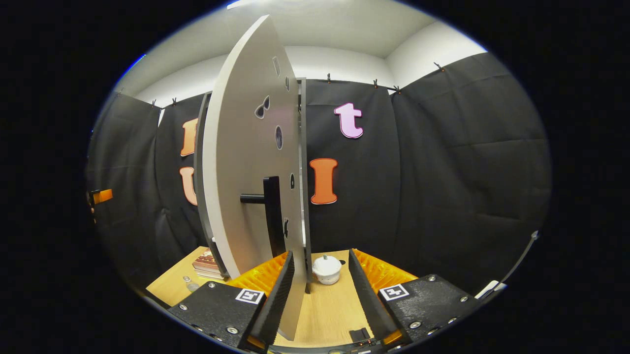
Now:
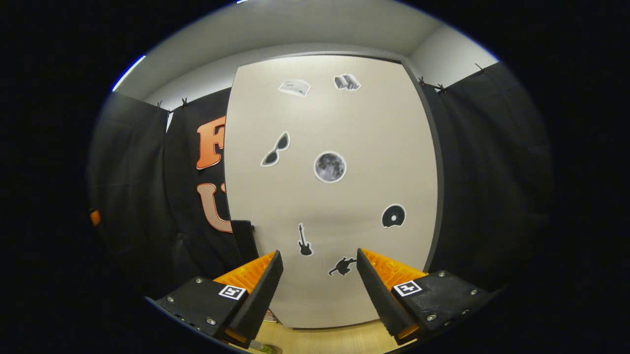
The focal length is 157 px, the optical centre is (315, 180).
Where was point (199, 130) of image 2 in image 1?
[184, 125]
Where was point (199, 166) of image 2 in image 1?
[182, 154]
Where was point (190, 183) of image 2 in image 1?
[175, 167]
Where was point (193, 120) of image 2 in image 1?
[180, 117]
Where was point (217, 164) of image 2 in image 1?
[196, 152]
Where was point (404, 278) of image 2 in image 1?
on the gripper
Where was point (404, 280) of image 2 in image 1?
on the gripper
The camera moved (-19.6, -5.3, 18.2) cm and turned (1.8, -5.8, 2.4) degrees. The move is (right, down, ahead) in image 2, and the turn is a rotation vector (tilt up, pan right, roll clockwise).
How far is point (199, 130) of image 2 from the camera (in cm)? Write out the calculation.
Same point in image 1: (184, 125)
Lens distortion: too large to triangulate
Estimated depth ≈ 69.2 cm
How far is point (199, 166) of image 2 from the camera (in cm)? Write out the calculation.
Same point in image 1: (182, 154)
Lens distortion: too large to triangulate
Estimated depth ≈ 69.1 cm
